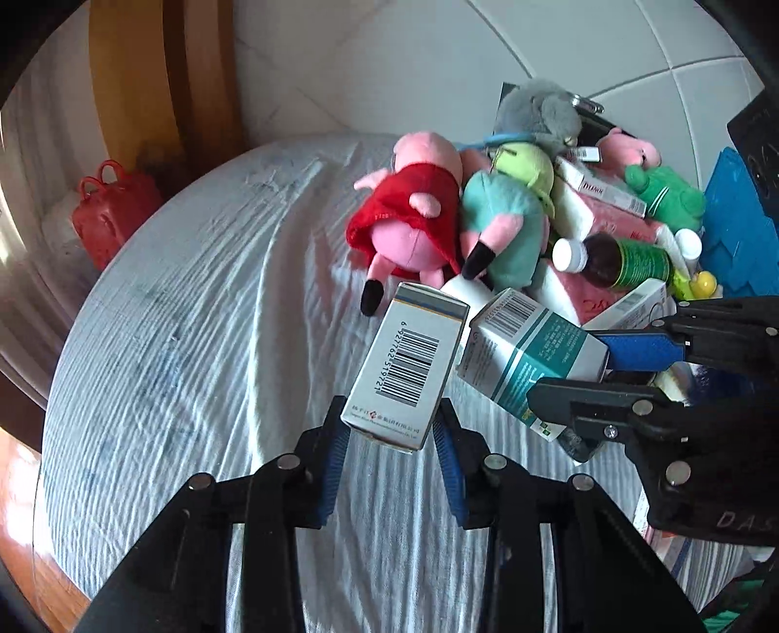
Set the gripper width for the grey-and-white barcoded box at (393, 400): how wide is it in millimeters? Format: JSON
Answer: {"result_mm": 31}
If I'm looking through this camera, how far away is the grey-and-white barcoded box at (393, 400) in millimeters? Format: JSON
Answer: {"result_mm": 102}
